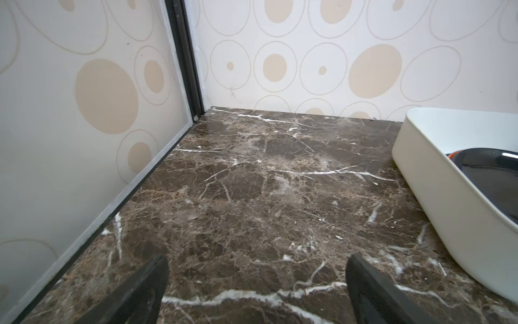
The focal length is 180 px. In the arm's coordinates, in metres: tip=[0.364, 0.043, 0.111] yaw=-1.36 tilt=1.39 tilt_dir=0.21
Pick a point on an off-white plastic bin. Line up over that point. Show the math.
Off-white plastic bin: at (418, 158)
Spot straight below the gripper: below the picture
Error right in the picture: about 0.225 m
Error up in the picture: about 0.155 m
Picture right, in the arm's axes = (cos(yaw), sin(yaw)) = (cos(-1.36), sin(-1.36)) = (0.209, -0.978)
Picture up, in the arm's axes = (-sin(yaw), cos(yaw)) = (0.978, 0.209)
Move = error right * picture right + error up * picture up = 0.225 * (0.209, -0.978) + 0.155 * (0.978, 0.209) = (0.199, -0.188) m
New position = tip + move = (0.364, 0.043) + (0.199, -0.188) = (0.563, -0.145) m
Distance to move = sqrt(0.199^2 + (-0.188)^2) = 0.274 m
Lined up to begin with (within 0.02 m)? 0.274 >= 0.02, so no
